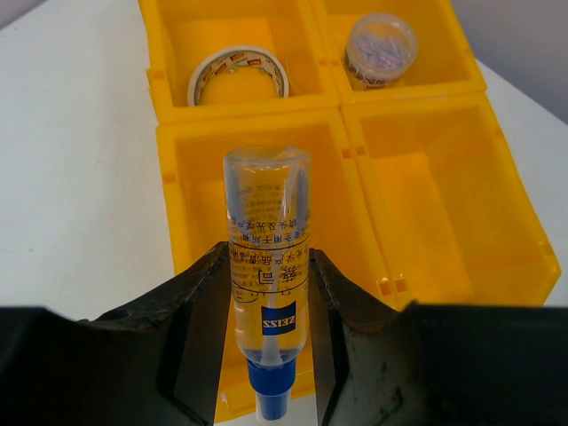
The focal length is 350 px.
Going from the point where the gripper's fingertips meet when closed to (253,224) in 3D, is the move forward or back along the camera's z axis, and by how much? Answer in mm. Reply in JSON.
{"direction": "back", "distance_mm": 28}

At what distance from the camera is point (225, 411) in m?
0.206

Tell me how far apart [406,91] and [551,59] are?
0.819ft

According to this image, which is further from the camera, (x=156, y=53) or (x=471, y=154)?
(x=471, y=154)

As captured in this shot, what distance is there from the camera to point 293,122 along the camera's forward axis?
0.224 m

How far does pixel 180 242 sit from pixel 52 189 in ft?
0.474

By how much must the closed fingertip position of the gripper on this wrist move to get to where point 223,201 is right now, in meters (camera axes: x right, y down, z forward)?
(-0.042, -0.029, 0.129)

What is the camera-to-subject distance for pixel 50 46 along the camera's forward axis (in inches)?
11.75

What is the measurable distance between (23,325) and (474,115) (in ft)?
0.964

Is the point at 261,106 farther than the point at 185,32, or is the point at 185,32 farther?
the point at 185,32

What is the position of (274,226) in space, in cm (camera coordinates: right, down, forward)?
(-0.3, 0.4, 12.2)

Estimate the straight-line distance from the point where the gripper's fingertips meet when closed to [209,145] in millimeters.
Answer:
102

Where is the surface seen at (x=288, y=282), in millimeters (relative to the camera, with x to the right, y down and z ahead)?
(2, 25, 132)

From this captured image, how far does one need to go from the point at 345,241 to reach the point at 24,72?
0.297 m

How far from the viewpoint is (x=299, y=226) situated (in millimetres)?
127

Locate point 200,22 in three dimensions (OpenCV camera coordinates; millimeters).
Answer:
(-79, -182, 325)

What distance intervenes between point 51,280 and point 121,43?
21.1cm

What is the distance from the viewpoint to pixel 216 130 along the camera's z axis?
0.212 meters

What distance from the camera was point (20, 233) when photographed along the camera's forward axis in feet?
0.820

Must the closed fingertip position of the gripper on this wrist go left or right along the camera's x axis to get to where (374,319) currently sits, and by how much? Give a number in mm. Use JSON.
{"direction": "right", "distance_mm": 25}

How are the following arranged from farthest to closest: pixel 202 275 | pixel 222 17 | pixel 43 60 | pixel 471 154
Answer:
pixel 222 17 > pixel 43 60 > pixel 471 154 > pixel 202 275

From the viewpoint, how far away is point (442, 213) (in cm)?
30.9

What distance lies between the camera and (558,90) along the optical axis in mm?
387

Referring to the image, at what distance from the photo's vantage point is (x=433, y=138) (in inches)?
11.69

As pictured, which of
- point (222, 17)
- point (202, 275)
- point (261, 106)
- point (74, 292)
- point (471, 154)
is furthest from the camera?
point (222, 17)

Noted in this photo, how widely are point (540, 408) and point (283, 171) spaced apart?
0.095 metres
